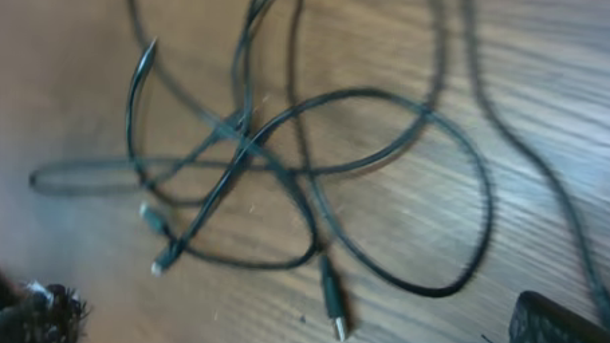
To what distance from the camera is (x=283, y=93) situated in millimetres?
306

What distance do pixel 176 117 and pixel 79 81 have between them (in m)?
0.148

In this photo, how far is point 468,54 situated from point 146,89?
0.268m

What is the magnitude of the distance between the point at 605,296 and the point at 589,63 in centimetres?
11.3

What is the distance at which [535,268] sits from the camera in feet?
0.727

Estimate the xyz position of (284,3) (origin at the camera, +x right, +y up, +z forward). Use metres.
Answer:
(-0.015, 0.123, 0.312)

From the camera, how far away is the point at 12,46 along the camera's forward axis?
505 millimetres

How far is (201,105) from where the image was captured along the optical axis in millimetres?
344

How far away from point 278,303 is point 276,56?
17.2 centimetres

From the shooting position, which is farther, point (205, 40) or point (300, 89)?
point (205, 40)

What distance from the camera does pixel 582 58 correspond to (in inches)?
8.54

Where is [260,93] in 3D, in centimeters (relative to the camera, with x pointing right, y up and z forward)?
(-3.2, 5.8, 31.6)

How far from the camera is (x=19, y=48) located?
49.7 cm

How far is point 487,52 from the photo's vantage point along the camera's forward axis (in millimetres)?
240

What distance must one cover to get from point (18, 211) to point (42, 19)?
0.215 meters

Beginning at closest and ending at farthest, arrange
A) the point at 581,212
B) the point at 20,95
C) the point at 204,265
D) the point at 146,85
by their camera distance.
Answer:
the point at 581,212 → the point at 204,265 → the point at 146,85 → the point at 20,95

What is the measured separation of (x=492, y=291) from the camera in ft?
0.757

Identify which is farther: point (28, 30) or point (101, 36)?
point (28, 30)

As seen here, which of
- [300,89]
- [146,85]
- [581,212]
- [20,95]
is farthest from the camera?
[20,95]

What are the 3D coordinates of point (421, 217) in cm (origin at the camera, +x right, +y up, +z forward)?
(6.7, -2.6, 25.2)

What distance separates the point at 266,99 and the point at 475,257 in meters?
0.173

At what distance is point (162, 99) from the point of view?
0.367m

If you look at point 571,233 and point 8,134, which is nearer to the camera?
point 571,233
